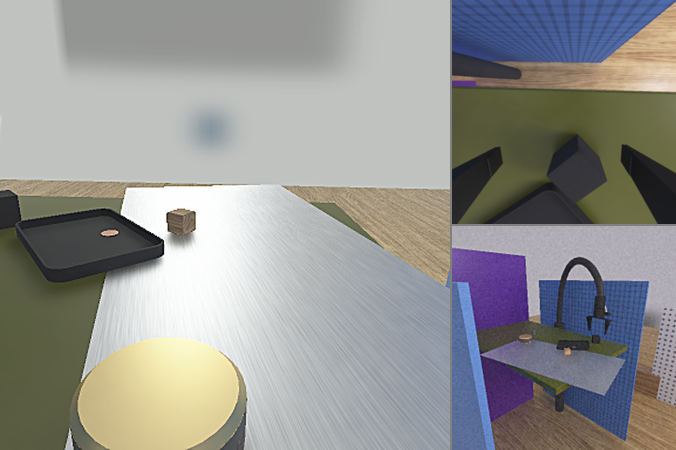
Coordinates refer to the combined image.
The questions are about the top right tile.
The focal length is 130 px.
<question>What distance separates the block seen at column 576, row 169 from the camera?
A) 6.3 centimetres
B) 12.8 centimetres</question>
<answer>B) 12.8 centimetres</answer>
<question>quick q: the point at column 579, row 15 under 60 centimetres from the cam?
A) Yes
B) No</question>
<answer>A) Yes</answer>
<question>What's the camera's distance to the point at column 550, row 177?
A) 20.8 centimetres
B) 32.6 centimetres
C) 13.3 centimetres
D) 51.2 centimetres</question>
<answer>C) 13.3 centimetres</answer>
<question>How far is the point at column 527, row 18 from me, looking through this camera?
A) 32.6 centimetres
B) 50.7 centimetres</question>
<answer>A) 32.6 centimetres</answer>
<question>How much is the distance from the point at column 540, row 5 to the block seen at column 576, row 169?
A) 32.0 centimetres
B) 56.9 centimetres</question>
<answer>A) 32.0 centimetres</answer>
<question>Along the viewing direction, how far away is the point at column 510, row 50?
A) 33.3 centimetres
B) 65.7 centimetres
C) 254.7 centimetres
D) 129.3 centimetres</question>
<answer>B) 65.7 centimetres</answer>
<question>between the point at column 540, row 5 and the point at column 559, row 64 which is further from camera
A) the point at column 540, row 5
B) the point at column 559, row 64</question>
<answer>B) the point at column 559, row 64</answer>
<question>depth of the point at column 549, row 77
A) 62.2 centimetres
B) 102.2 centimetres</question>
<answer>B) 102.2 centimetres</answer>
